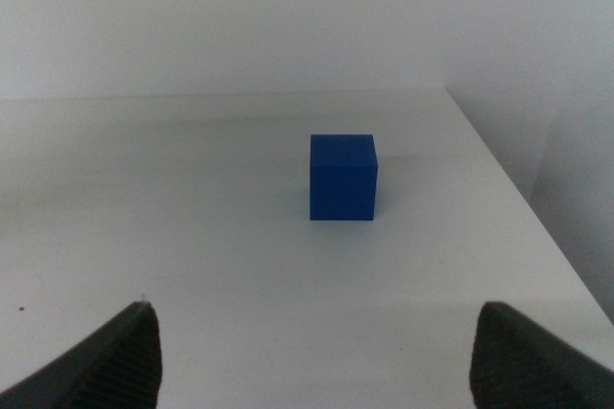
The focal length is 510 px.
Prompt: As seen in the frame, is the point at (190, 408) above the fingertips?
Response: No.

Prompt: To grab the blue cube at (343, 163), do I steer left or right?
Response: Right, I think.

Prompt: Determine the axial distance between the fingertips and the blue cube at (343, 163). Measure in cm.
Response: Still 26 centimetres.

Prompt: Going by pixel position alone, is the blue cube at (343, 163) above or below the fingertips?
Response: The blue cube at (343, 163) appears above the fingertips in the photo.

